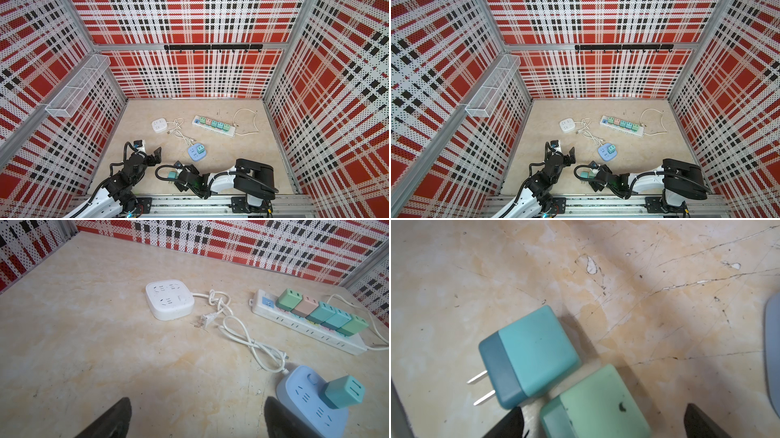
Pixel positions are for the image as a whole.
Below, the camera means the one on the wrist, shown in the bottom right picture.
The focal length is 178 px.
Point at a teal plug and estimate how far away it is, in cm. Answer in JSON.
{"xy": [534, 351], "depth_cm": 9.8}
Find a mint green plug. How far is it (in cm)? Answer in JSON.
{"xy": [597, 425], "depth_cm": 8.6}
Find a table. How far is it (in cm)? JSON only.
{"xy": [619, 244], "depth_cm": 15.6}
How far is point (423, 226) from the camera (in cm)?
16.6
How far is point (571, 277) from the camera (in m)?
0.145
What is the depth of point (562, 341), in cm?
10.0
